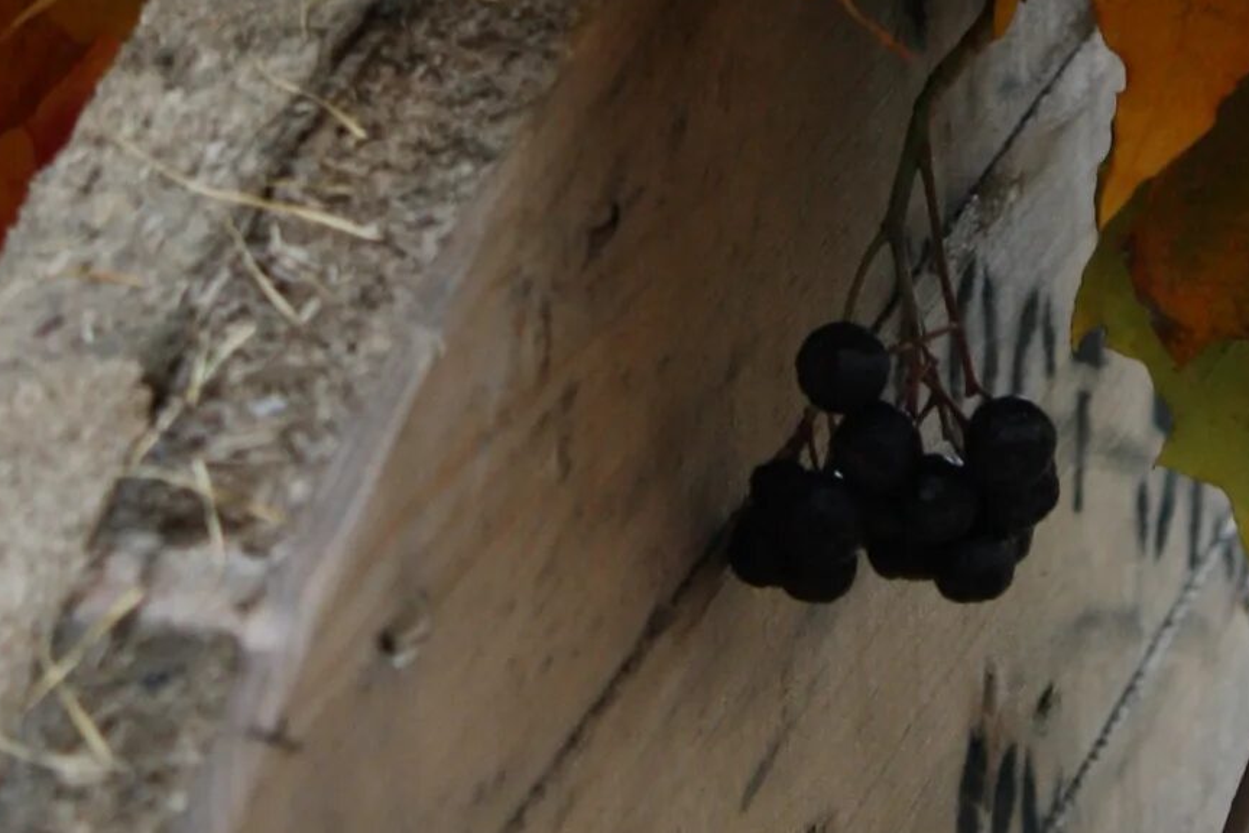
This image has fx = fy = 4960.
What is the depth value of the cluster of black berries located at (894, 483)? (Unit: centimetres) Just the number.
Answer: 72.5
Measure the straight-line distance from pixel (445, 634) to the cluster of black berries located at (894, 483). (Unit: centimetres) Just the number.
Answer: 9.4
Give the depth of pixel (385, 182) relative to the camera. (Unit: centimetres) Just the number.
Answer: 65.4
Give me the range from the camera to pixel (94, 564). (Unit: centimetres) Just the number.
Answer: 61.7
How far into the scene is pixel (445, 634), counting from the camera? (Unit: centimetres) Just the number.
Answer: 64.7
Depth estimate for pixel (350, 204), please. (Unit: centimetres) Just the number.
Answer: 65.1
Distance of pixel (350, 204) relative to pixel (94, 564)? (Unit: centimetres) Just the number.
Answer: 6.0
